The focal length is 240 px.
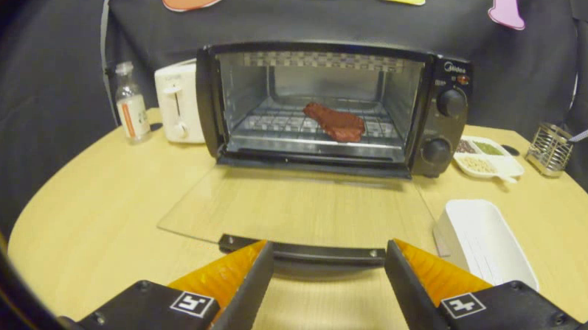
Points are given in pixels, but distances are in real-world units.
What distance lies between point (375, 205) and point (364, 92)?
0.972ft

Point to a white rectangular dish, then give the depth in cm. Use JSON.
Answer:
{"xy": [489, 241], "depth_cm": 16.8}

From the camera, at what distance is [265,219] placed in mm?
256

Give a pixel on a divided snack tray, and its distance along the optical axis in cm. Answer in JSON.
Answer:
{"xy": [488, 158], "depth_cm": 32.2}

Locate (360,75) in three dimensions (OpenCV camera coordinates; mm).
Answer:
(132, -212, 442)

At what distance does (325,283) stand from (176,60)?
0.769 meters

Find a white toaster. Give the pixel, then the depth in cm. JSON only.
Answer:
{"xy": [178, 102], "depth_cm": 36.0}

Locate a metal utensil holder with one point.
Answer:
[550, 149]

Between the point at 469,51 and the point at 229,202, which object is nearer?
the point at 229,202

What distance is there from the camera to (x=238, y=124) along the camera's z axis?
1.161 feet

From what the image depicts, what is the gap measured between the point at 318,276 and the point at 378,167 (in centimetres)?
18.1

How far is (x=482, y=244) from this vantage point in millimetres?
175

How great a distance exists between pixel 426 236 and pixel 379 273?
0.077m

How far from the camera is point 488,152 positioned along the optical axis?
0.343 m

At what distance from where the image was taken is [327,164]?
1.027 ft

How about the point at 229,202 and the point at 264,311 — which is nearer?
the point at 264,311

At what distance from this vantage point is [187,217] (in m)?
0.256

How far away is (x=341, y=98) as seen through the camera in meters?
0.474

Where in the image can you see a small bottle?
(132, 104)

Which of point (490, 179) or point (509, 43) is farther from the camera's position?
point (509, 43)

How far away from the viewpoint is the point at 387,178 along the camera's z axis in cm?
31.1

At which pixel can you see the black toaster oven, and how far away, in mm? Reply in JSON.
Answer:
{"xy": [445, 104], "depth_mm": 219}

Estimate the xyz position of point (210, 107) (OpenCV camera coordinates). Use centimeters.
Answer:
(-11.2, -8.4, 28.9)
